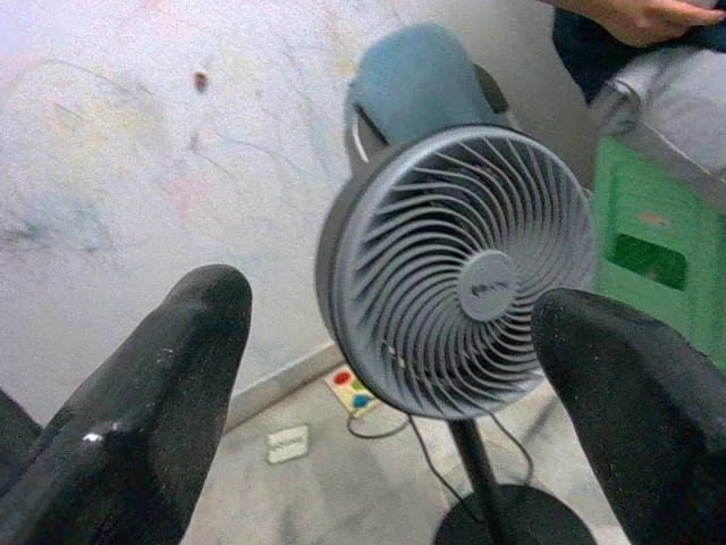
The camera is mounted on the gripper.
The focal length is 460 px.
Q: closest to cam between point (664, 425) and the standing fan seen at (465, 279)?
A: Point (664, 425)
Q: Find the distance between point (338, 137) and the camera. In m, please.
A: 1.094 m
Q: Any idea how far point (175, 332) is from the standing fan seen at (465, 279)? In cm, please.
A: 32.4 cm
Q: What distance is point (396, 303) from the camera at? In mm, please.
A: 364 mm
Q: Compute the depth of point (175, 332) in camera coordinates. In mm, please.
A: 69 mm
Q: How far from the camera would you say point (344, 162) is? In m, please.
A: 1.118 m
